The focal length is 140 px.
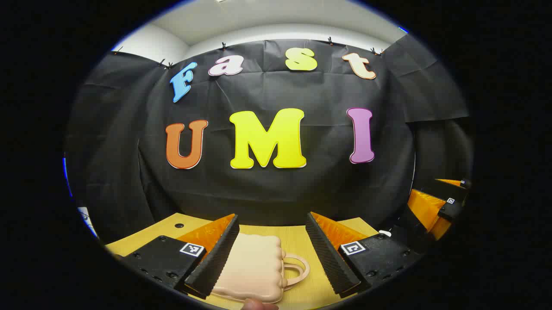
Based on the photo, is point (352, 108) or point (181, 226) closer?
point (181, 226)

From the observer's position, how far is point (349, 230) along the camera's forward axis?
0.083 meters

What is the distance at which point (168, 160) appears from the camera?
59.7cm

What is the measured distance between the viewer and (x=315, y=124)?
0.602 meters

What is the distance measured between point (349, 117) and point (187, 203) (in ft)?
3.346

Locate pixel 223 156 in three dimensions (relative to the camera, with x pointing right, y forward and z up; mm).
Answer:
(-243, 606, -3)

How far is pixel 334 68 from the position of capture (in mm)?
603

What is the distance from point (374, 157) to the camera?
600 millimetres

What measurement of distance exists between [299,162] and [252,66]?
2.128ft

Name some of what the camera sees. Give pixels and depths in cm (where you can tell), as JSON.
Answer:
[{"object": "small peach-pink suitcase", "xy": [252, 267]}, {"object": "wooden table", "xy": [297, 234], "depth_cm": 49.9}]

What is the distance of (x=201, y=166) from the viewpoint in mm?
604

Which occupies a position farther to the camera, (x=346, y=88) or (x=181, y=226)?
(x=346, y=88)

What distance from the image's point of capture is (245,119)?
1.965ft

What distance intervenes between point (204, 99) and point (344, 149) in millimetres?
782

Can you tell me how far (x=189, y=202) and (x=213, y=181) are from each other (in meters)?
0.229

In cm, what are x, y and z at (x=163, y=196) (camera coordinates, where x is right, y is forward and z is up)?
(-68.1, 58.5, -27.7)

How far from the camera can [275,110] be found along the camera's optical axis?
601mm
